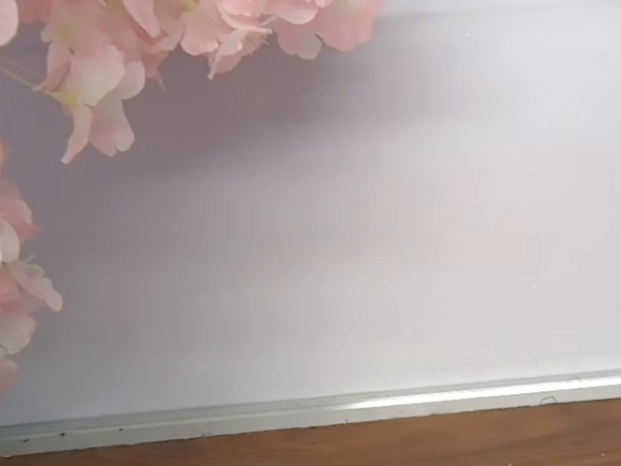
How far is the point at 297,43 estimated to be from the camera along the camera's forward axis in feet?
0.98

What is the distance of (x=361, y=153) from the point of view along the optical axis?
1.515 ft

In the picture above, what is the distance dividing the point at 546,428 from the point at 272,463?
0.761 ft

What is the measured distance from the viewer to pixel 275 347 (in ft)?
1.81

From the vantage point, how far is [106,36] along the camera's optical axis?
25.2 centimetres

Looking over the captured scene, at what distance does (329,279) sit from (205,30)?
0.862 feet

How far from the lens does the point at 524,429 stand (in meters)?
0.48

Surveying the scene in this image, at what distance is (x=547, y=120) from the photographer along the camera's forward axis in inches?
16.81

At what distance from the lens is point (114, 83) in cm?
24.7

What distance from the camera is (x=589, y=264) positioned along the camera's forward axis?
18.52 inches

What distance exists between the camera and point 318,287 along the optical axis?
1.699 feet

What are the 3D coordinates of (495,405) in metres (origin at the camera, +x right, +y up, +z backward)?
(0.160, -0.140, -0.519)

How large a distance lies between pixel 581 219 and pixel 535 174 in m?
0.05

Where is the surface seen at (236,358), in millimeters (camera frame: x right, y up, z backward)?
(-58, -103, -563)

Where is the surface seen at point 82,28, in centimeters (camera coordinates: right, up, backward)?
(-6.6, 5.7, -24.7)

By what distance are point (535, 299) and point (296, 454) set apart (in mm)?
235
